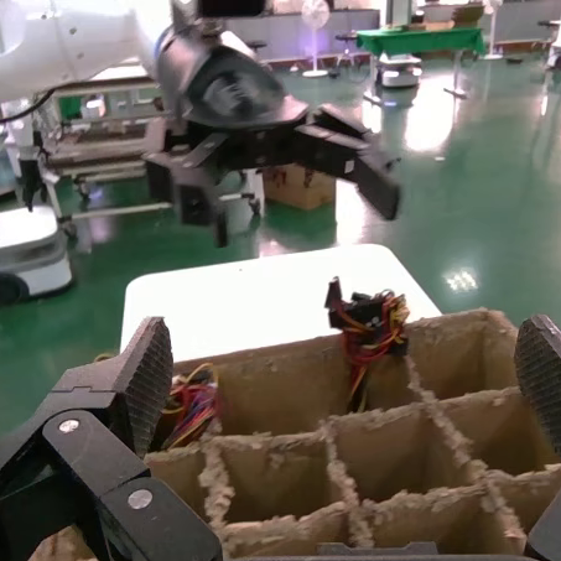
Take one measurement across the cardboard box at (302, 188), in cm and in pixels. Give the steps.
Actual size ≈ 48.9 cm
Edges: (262, 177), (335, 197)
Apparent size = √((335 - 262)² + (197 - 177)²) = 76 px
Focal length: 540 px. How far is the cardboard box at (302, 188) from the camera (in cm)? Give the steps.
Depth = focal length · actual size / apparent size = 540 · 48.9 / 76 = 347.4 cm
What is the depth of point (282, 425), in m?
0.531
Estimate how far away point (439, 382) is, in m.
0.543
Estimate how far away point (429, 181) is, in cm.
355.9
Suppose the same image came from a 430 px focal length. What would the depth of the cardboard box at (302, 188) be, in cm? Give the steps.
Depth = focal length · actual size / apparent size = 430 · 48.9 / 76 = 276.7 cm
